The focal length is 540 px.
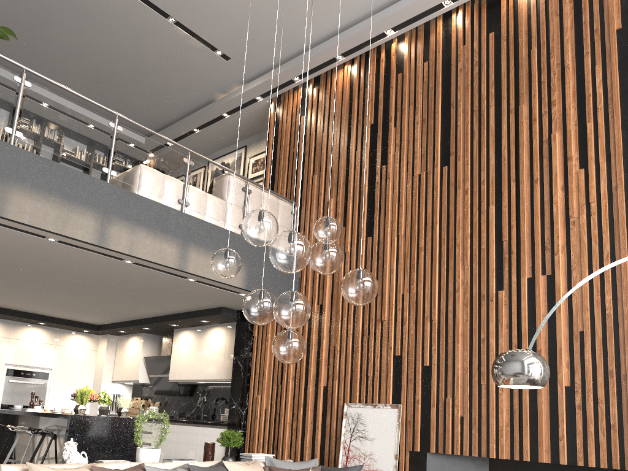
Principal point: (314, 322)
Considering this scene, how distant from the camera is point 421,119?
19.5 feet

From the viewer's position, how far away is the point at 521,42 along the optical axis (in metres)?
5.29

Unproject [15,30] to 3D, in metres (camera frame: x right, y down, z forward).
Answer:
(-3.85, -3.76, 6.92)

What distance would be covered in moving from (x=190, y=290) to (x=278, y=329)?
4.06 ft

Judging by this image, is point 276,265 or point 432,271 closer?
point 276,265

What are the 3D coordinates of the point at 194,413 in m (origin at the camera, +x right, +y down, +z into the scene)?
(-1.88, 1.43, 8.43)

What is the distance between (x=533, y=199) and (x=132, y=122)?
152 inches

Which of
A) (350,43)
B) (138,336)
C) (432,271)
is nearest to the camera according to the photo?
(432,271)

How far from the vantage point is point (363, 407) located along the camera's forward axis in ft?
18.7

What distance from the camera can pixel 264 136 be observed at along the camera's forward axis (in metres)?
8.52

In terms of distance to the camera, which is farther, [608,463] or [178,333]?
[178,333]

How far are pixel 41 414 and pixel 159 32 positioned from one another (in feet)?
16.3

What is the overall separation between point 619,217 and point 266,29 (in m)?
4.70

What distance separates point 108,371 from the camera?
941cm

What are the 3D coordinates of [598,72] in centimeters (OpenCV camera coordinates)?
(251, -220, 473)

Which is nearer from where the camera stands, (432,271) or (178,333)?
(432,271)

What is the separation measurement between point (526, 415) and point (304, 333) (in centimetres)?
278

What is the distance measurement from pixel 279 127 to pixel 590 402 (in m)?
5.38

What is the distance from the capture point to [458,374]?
5.09m

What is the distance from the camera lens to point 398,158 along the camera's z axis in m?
6.03

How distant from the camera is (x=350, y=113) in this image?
6678 millimetres

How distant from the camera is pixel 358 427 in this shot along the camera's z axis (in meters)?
5.69

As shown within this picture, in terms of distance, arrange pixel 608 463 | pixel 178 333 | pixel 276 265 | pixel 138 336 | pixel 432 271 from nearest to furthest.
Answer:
pixel 276 265, pixel 608 463, pixel 432 271, pixel 178 333, pixel 138 336
